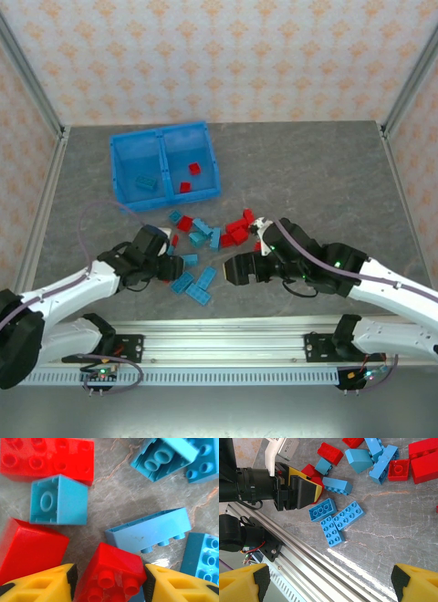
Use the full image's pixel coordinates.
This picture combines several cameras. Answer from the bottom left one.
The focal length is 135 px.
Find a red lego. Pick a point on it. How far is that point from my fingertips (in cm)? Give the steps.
Where the fingertips would meet: pixel (109, 570), depth ≈ 9.4 cm
Red lego: pixel (114, 571), depth ≈ 7.6 cm
Forward = object depth − fingertip depth = 7.6 − 9.4 = -1.8 cm
Right of the fingertips ≈ 0.3 cm
Down from the fingertips ≈ -0.6 cm
Distance = √(forward² + right² + down²) = √((-1.8)² + 0.3² + (-0.6)²) = 1.9 cm
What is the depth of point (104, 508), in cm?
12.4
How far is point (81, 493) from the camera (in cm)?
10.4
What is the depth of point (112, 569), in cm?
7.6
